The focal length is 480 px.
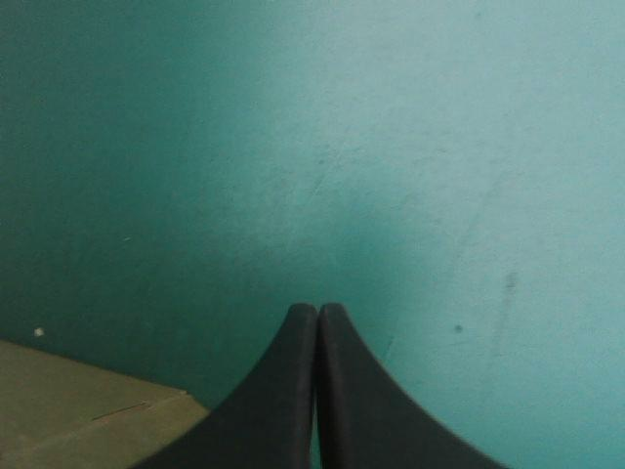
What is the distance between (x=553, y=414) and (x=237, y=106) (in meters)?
0.24

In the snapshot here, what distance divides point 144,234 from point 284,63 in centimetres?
12.8

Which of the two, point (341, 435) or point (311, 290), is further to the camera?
point (311, 290)

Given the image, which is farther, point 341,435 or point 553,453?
point 553,453

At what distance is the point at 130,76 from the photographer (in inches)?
11.05

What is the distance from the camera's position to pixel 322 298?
10.61 inches

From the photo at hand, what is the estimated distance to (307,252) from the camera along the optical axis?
27.1 cm

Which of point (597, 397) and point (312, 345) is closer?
point (312, 345)

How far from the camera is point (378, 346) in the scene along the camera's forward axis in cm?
26.6

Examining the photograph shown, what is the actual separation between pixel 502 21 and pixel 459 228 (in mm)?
111

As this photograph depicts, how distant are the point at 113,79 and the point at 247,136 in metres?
0.09

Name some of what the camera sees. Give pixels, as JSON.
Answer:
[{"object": "box", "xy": [79, 421]}]

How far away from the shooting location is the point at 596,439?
250 millimetres

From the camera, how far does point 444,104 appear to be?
26.0 cm

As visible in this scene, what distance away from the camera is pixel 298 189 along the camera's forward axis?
0.889 ft

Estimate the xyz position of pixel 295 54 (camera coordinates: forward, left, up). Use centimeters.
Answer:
(27.0, 0.9, 8.8)

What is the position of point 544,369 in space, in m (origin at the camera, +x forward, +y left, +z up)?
(0.253, -0.121, -0.082)

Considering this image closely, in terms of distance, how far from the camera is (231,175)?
0.905ft
